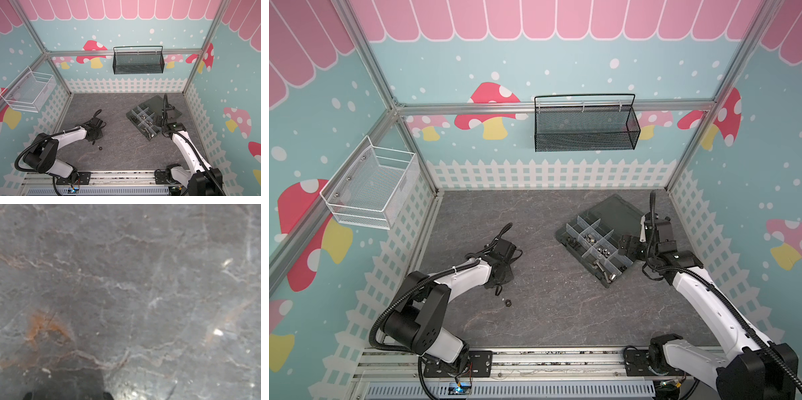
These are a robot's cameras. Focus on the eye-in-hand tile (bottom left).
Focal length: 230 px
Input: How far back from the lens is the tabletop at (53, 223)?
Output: Roughly 3.2 in from the viewpoint.
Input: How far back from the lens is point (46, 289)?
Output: Roughly 3.4 in from the viewpoint.
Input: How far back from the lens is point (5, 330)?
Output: Roughly 3.3 in from the viewpoint.
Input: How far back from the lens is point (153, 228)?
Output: Roughly 3.7 in from the viewpoint.
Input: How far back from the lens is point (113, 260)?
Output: Roughly 3.6 in from the viewpoint.
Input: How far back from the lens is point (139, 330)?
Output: Roughly 4.0 in from the viewpoint.
